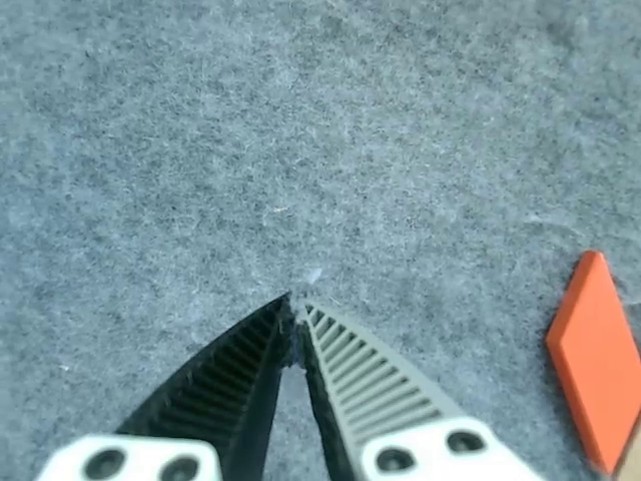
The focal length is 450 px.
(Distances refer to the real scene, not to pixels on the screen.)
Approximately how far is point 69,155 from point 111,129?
0.017 meters

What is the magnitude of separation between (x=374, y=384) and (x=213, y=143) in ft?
0.332

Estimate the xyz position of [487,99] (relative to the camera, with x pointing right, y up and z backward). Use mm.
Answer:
(58, 49, -158)

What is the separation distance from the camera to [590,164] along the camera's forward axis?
0.519ft

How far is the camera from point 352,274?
0.156m

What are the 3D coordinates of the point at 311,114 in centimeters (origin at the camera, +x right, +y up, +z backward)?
(-0.3, 4.4, -15.7)

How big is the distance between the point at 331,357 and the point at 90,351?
95mm

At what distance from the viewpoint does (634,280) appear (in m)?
0.158

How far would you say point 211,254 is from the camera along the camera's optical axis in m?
0.155

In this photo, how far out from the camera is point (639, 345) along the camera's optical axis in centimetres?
15.7

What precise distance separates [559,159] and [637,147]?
0.028 meters

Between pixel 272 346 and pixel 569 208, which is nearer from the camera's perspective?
pixel 272 346

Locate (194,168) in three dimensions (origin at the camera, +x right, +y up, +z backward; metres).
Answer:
(-0.043, 0.025, -0.156)

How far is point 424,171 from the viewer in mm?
157

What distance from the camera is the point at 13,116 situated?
156 millimetres

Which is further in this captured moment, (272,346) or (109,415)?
(109,415)

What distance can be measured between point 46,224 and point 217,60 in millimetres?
81

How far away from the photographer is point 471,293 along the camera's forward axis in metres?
0.157

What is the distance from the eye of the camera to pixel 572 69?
0.519 feet

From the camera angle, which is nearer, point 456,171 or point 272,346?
point 272,346

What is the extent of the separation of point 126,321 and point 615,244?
170mm
